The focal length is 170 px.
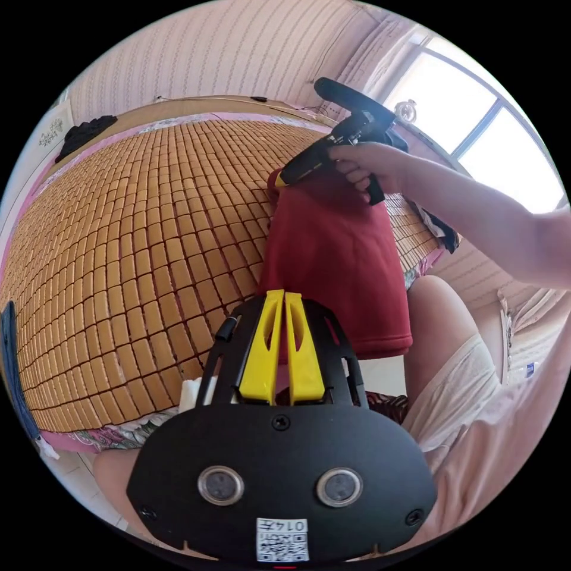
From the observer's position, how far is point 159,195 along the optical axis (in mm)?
203

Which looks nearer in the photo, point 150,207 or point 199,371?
point 199,371

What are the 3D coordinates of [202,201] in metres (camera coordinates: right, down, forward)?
(-0.133, -0.140, 0.221)

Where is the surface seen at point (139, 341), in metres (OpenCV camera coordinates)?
(-0.153, 0.052, 0.129)

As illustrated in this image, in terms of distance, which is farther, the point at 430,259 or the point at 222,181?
the point at 430,259

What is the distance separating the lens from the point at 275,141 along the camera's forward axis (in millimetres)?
397

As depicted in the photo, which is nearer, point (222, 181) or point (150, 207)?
point (150, 207)

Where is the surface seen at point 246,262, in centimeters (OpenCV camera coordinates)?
(-5.1, -3.7, 20.3)

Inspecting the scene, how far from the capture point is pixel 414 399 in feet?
0.648

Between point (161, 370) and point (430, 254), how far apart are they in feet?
2.250

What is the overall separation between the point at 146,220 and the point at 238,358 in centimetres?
25.1

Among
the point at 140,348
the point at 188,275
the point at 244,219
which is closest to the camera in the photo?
the point at 140,348

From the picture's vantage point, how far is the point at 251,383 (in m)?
0.063

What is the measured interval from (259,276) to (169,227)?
0.146 m

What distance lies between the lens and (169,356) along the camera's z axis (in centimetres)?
13.5

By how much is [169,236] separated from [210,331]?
0.138m

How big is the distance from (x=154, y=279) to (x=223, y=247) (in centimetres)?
9.4

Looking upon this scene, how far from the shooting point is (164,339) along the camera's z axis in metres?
0.140

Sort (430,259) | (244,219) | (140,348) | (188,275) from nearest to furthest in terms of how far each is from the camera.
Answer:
(140,348) → (188,275) → (244,219) → (430,259)

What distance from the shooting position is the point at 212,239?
7.90 inches

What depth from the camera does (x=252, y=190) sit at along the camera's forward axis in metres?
0.263

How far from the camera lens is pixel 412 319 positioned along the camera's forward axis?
0.987ft
